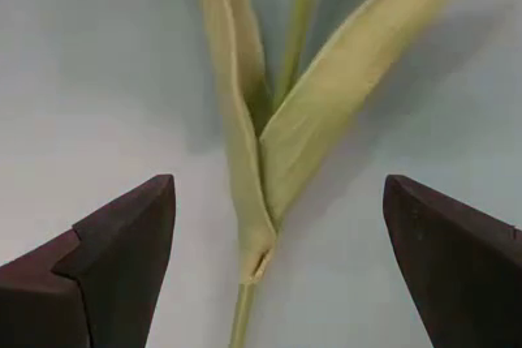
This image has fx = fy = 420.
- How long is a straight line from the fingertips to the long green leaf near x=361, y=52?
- Estimated at 4.1 centimeters.
